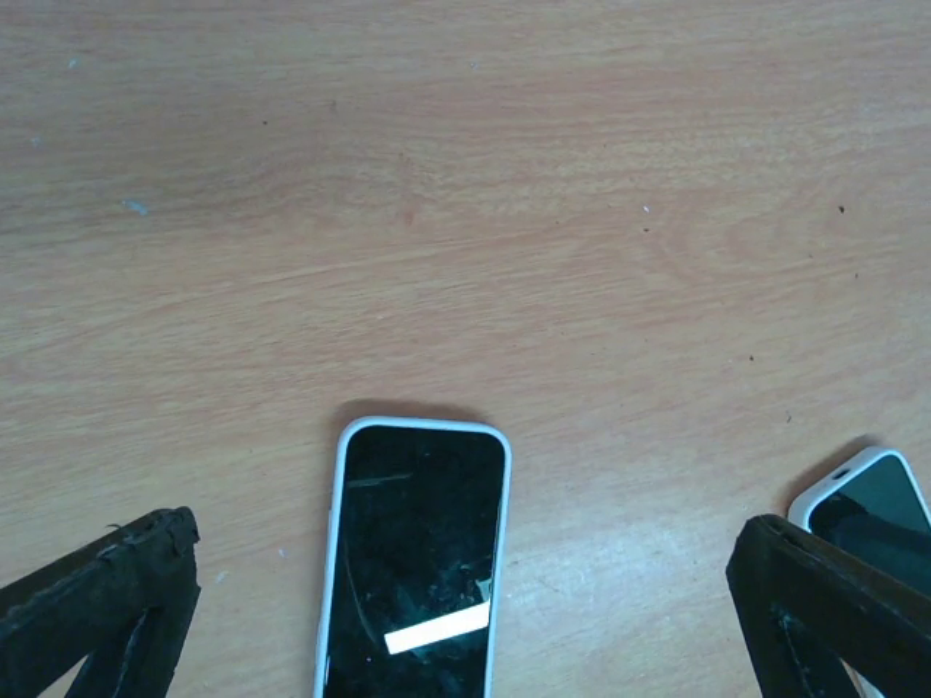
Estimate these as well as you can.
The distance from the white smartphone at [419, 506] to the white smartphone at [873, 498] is 241 millimetres.
